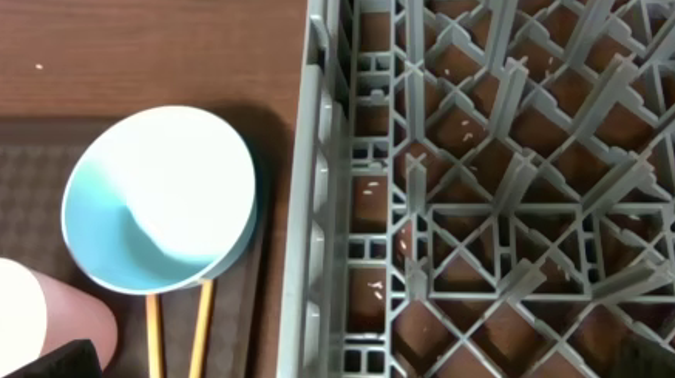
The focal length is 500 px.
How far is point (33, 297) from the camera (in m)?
0.255
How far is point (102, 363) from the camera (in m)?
0.311
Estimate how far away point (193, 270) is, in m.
0.325
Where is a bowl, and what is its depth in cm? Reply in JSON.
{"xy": [156, 215], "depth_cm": 34.2}
